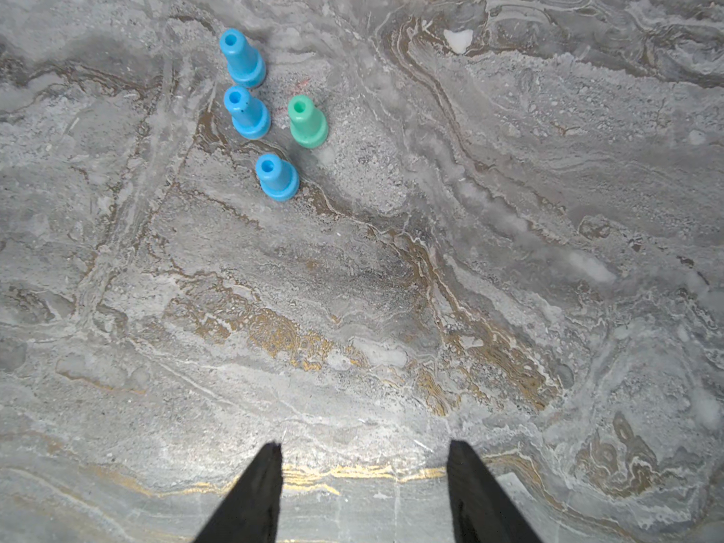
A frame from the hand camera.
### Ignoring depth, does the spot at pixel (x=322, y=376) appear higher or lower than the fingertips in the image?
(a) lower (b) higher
b

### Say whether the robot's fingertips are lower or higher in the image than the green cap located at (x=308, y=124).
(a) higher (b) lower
b

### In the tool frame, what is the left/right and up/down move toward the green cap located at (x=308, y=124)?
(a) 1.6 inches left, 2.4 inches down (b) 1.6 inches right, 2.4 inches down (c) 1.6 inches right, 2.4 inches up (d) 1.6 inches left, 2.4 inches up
d

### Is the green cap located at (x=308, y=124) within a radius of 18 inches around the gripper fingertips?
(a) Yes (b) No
a

